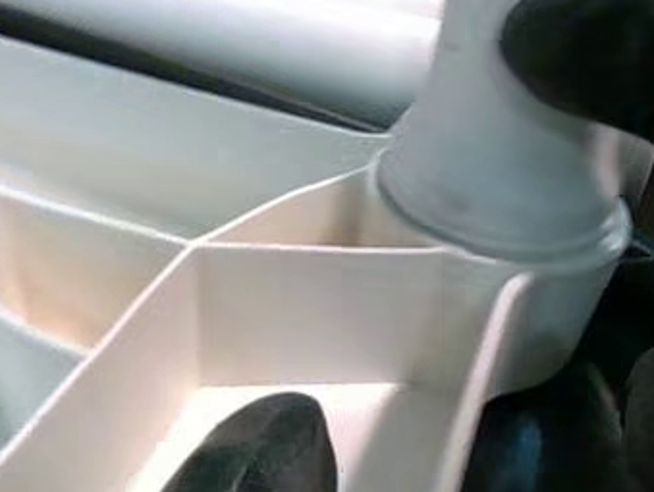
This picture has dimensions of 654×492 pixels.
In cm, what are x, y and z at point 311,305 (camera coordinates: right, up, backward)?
(-0.3, -1.1, -14.6)

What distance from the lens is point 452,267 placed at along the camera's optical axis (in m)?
0.146

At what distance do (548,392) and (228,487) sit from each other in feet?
0.353

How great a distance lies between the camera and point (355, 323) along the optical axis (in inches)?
5.88

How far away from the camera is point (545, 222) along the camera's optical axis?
0.478ft

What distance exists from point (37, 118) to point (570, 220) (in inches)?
5.07

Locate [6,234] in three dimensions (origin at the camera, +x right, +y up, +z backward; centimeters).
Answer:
(-5.8, 0.2, -15.0)

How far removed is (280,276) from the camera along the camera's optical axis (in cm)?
14.2

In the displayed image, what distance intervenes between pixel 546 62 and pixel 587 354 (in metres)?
0.075

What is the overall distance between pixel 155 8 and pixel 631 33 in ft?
0.456

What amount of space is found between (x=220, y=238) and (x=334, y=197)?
0.028m

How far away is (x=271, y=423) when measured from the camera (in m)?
0.087

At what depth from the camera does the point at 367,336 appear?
15.1cm

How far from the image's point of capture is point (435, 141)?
0.149 meters

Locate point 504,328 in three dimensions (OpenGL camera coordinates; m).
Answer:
(0.033, -0.016, -0.144)

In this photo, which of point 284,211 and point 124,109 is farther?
point 124,109

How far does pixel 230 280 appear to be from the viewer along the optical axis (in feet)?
0.463

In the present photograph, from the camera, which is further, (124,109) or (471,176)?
(124,109)

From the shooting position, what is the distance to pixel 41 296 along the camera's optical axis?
0.511 feet
